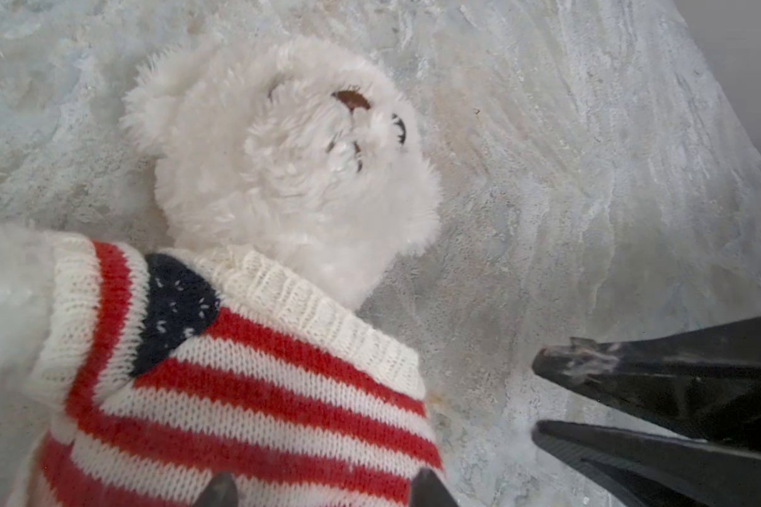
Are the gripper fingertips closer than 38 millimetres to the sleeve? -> No.
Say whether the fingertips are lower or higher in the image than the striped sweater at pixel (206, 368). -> Lower.
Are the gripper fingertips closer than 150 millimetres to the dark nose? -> Yes.
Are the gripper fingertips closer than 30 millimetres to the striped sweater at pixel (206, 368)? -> No.
